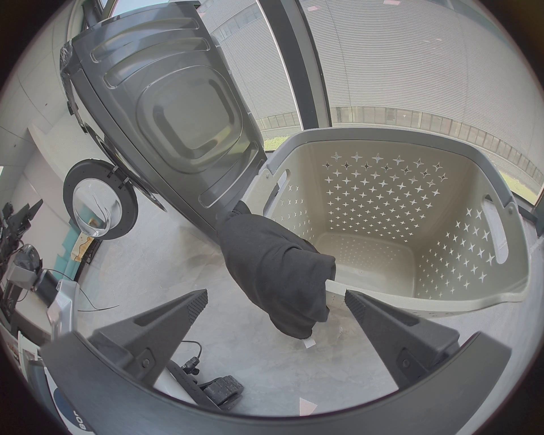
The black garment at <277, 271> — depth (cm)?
11.7
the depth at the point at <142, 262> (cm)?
79.9
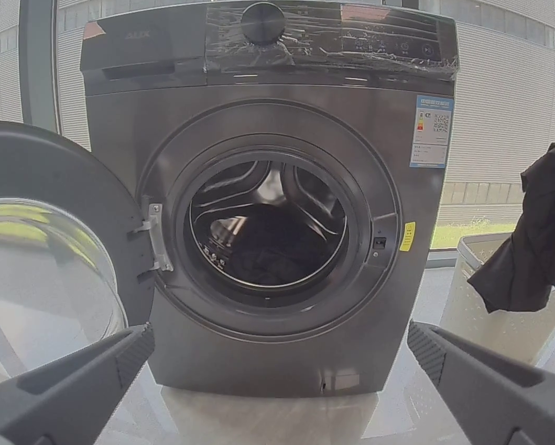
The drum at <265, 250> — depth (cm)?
66.1
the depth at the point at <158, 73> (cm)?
33.7
